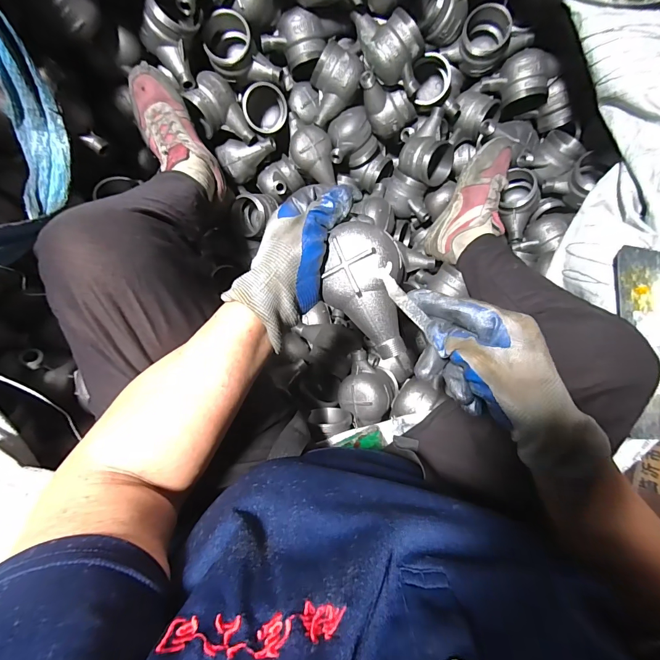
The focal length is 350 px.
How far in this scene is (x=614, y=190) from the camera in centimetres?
48.2

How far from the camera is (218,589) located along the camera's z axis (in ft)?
0.474

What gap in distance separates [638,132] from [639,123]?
15mm

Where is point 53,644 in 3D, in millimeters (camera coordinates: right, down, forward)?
(-102, 116, 128)

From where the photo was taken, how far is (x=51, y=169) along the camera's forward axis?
40.5 centimetres

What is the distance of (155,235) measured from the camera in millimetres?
292

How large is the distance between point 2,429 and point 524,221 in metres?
0.826

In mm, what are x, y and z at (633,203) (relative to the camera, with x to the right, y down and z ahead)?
(405, -169, 463)

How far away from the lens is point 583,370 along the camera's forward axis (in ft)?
1.173

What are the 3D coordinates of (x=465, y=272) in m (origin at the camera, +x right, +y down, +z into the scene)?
(0.235, -0.099, 0.601)

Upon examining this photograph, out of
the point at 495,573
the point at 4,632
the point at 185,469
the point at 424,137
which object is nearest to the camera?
the point at 4,632

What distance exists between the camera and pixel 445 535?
0.205 m

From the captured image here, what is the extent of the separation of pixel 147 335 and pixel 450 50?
2.339 feet

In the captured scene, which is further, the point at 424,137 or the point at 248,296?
the point at 424,137

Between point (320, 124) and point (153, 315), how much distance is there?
54.7 cm

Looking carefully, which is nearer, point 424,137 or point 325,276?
point 325,276

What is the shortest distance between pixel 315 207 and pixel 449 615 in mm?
278

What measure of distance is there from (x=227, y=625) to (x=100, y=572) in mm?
73

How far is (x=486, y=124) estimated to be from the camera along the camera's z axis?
2.024 ft

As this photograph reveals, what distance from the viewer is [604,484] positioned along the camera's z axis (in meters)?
0.246

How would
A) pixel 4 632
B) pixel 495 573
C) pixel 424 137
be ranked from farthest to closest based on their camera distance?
pixel 424 137 → pixel 495 573 → pixel 4 632

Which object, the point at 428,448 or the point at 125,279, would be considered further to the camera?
the point at 428,448

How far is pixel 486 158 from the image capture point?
1.967ft
